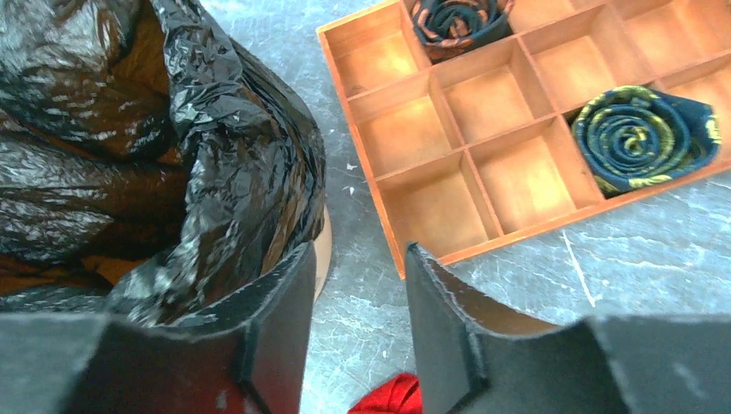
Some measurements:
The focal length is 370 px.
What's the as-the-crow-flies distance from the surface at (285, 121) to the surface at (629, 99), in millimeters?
around 292 mm
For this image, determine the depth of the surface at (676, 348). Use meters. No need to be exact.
around 0.03 m
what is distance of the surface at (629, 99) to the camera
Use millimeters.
around 302 mm
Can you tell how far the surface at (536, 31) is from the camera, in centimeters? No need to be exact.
around 34 cm
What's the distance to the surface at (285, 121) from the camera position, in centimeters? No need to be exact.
around 16 cm
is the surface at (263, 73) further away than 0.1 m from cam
yes
